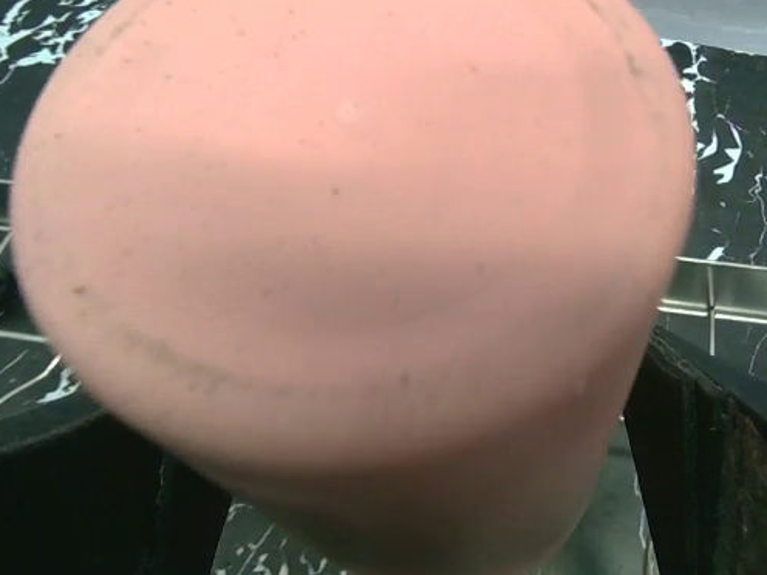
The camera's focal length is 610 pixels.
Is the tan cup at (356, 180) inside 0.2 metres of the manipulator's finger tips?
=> Yep
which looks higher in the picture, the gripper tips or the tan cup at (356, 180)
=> The tan cup at (356, 180)
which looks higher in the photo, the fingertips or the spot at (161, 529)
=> The fingertips
